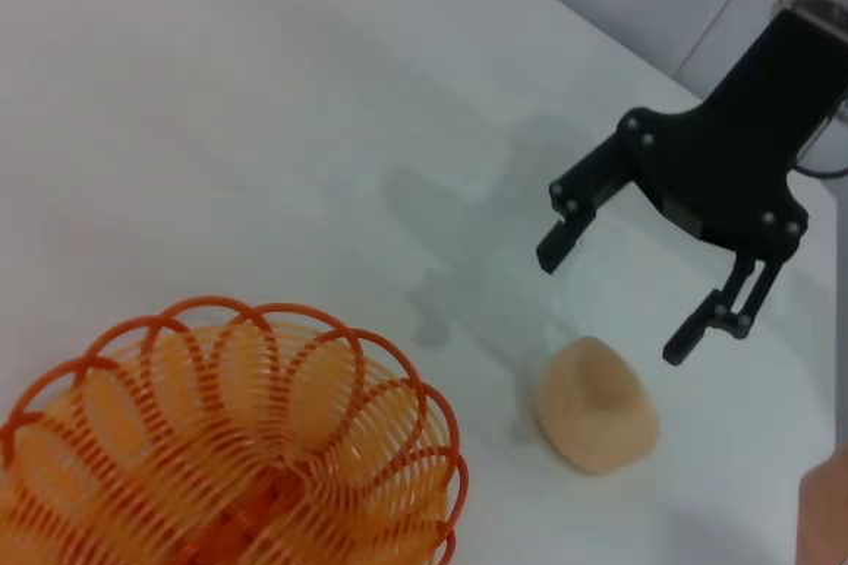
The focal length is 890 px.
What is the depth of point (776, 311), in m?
0.63
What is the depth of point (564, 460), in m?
0.42
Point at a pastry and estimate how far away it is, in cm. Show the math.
Position in the image: (595, 407)
Opposite edges: (553, 355), (631, 463)
Apparent size = √((631 − 553)² + (463 − 355)²) = 133 px
True size ≈ 6.4 cm
Depth = focal length × true size / apparent size = 890 × 6.4 / 133 = 42.8 cm
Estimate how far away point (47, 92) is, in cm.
41.6
